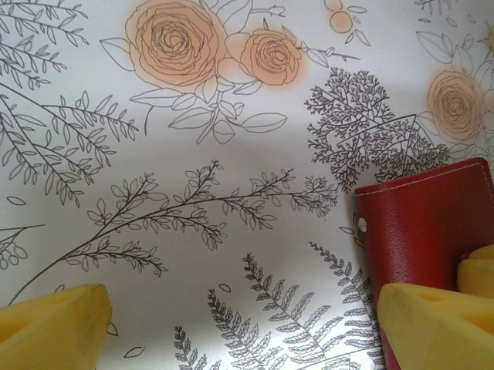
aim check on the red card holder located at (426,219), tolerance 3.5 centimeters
Nope

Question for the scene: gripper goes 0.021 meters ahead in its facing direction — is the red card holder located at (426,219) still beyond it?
Yep

